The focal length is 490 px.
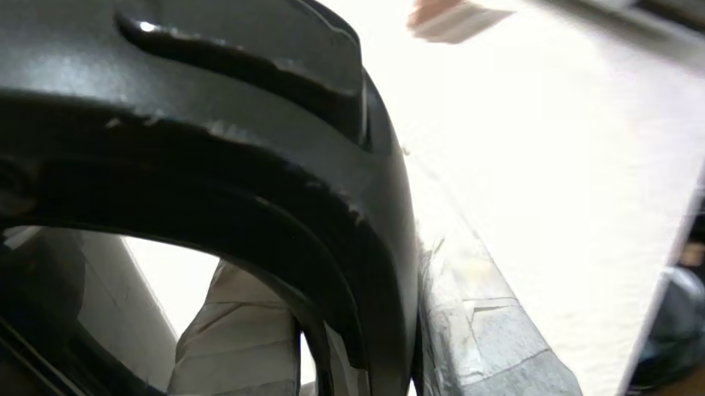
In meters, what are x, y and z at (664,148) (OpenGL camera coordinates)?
(0.289, 0.047, -0.477)

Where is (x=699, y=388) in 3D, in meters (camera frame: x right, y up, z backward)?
(0.605, -0.335, -0.904)

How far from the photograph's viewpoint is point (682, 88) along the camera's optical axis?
0.534 m

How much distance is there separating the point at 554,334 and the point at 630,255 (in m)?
0.106

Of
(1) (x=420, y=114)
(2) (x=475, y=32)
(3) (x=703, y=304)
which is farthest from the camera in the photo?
(3) (x=703, y=304)

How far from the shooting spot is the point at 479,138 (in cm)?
44.5

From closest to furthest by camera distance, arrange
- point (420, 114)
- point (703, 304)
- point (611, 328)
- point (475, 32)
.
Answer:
point (611, 328) < point (420, 114) < point (475, 32) < point (703, 304)

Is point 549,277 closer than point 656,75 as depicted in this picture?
Yes

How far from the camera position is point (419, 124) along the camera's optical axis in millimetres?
436

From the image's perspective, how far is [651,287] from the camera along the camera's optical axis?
1.267 feet

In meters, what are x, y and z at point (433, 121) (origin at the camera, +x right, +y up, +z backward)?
(0.071, 0.069, -0.443)

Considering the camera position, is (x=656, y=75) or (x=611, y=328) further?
(x=656, y=75)

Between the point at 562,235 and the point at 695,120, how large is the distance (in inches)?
8.93

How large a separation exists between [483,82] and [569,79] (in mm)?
95

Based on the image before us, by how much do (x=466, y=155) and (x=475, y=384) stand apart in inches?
14.77

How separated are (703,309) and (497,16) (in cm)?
71.8

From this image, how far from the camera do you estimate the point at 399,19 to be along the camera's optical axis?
0.512 meters

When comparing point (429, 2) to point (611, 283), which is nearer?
point (611, 283)

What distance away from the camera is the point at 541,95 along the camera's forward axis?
0.492 metres

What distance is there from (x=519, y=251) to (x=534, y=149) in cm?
11.2

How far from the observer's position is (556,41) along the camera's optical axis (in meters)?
0.548

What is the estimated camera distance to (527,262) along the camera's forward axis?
0.379 m

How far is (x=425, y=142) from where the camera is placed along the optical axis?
0.425m
